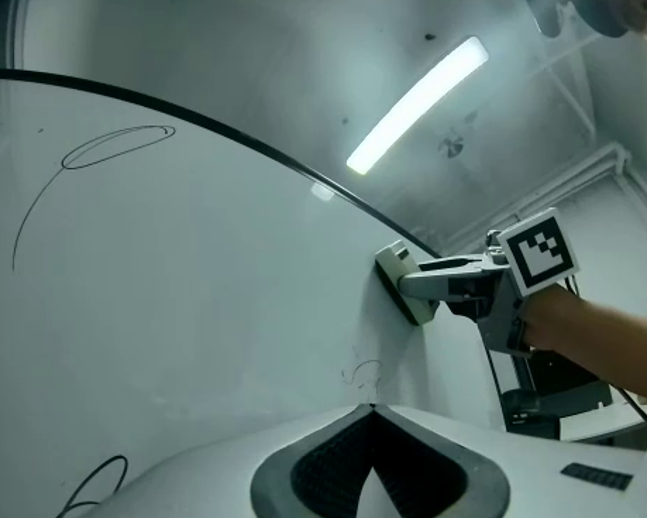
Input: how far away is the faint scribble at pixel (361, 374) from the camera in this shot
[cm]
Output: I'd say 17.3 cm.
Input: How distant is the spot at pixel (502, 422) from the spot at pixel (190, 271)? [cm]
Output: Just about 63.1 cm.
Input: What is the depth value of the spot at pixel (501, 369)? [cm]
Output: 165.4 cm or so.
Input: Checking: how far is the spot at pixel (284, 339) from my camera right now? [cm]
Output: That's 15.4 cm.
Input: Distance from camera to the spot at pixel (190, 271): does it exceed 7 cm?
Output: Yes
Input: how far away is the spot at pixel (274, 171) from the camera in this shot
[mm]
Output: It's 254 mm away.
